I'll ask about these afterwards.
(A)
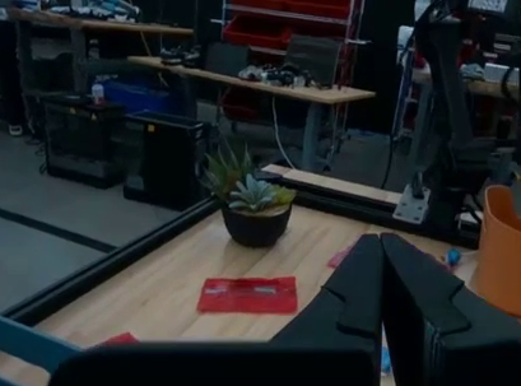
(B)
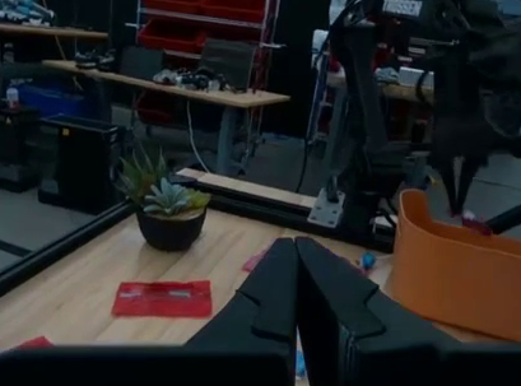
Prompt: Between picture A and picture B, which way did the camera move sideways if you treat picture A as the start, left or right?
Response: Right.

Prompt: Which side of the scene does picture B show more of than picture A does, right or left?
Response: Right.

